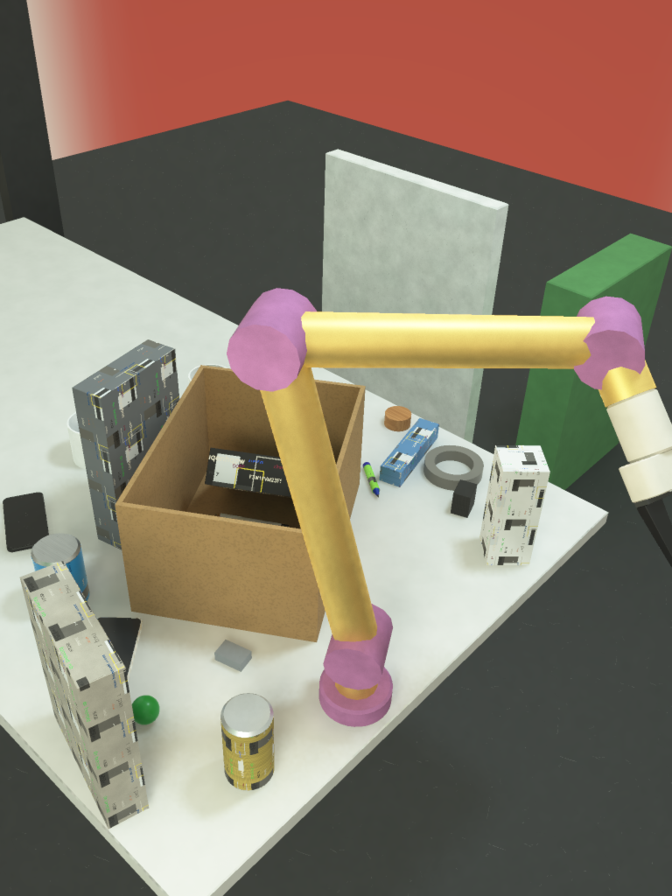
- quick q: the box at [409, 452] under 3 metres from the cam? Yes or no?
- yes
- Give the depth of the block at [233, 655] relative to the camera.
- 1.30 metres
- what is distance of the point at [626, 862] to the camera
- 2.02 metres
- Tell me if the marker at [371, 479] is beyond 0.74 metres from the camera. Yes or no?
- yes
